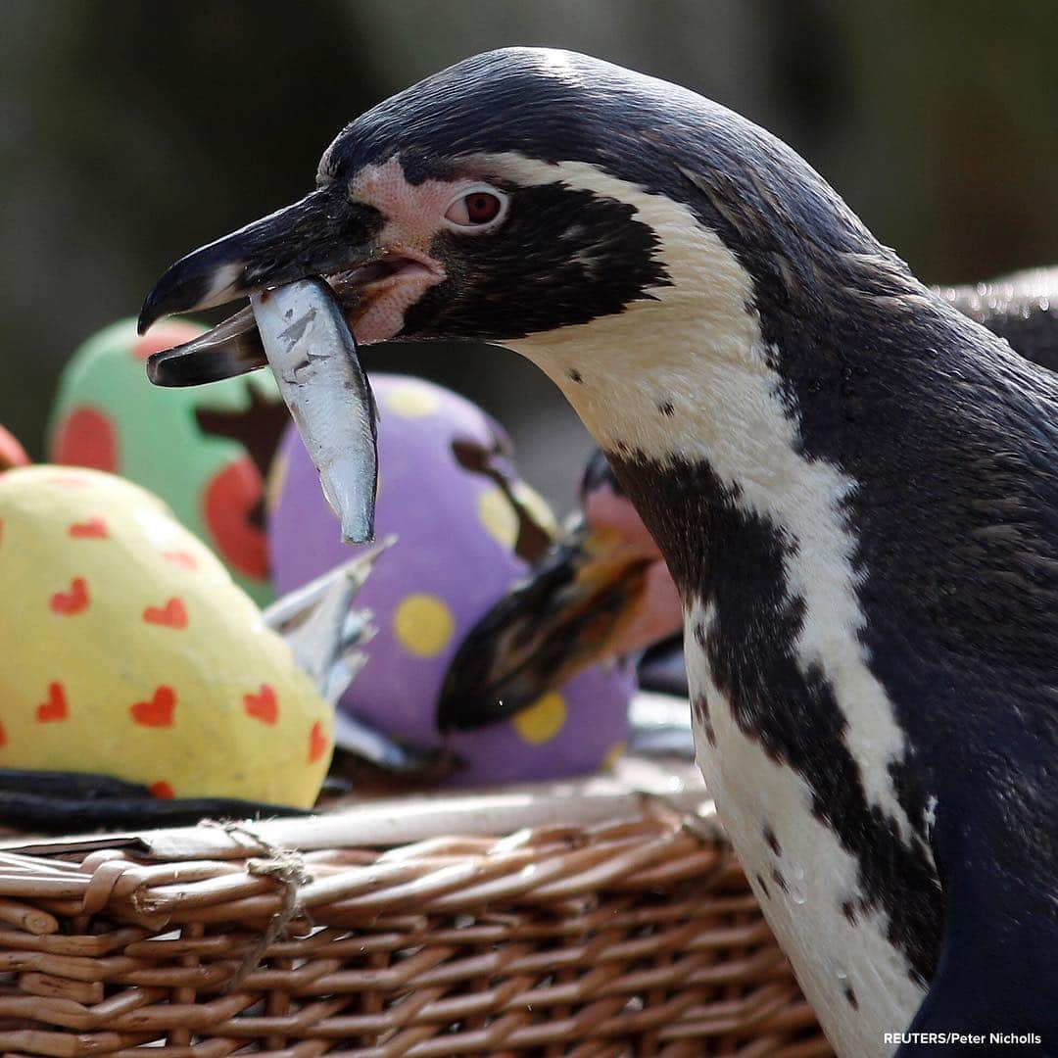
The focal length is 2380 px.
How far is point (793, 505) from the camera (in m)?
0.573
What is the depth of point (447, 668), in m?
0.873
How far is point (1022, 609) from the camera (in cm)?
55.1
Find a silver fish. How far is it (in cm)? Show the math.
Pixel: (324, 395)
Endpoints: (290, 285), (370, 539)
Size in pixels = √((370 - 290)² + (539 - 285)²) = 266 px
Actual size ≈ 6.5 cm
Distance = focal length × actual size / size in pixels = 2380 × 6.5 / 266 = 58.2 cm
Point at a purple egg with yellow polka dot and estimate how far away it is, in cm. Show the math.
Pixel: (442, 584)
Endpoints: (372, 378), (544, 778)
Size in pixels = √((544 - 372)² + (778 - 378)²) = 435 px
Actual size ≈ 16.2 cm
Distance = focal length × actual size / size in pixels = 2380 × 16.2 / 435 = 88.6 cm
